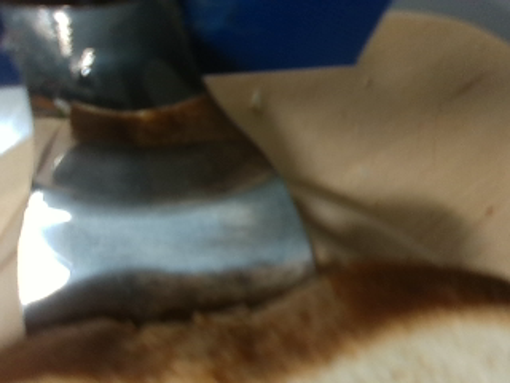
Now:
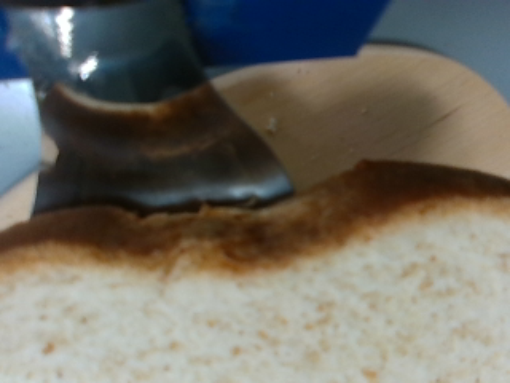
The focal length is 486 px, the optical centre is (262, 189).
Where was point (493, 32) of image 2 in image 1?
out of view
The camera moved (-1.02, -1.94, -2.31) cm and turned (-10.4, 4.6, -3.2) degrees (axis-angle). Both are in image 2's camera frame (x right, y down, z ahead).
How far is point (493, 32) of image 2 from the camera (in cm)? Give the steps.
In image 1: out of view, so can't triangulate
Estimated depth: about 14.7 cm
